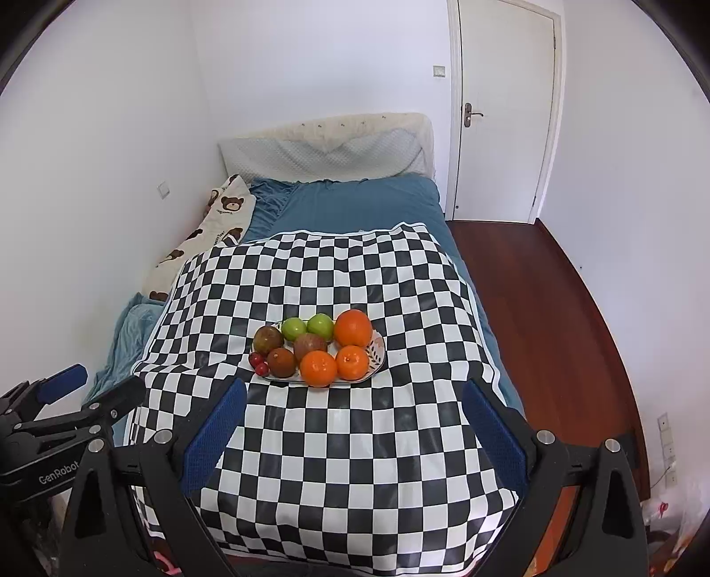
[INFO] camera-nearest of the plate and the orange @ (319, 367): orange
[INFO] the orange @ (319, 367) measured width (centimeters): 6.4
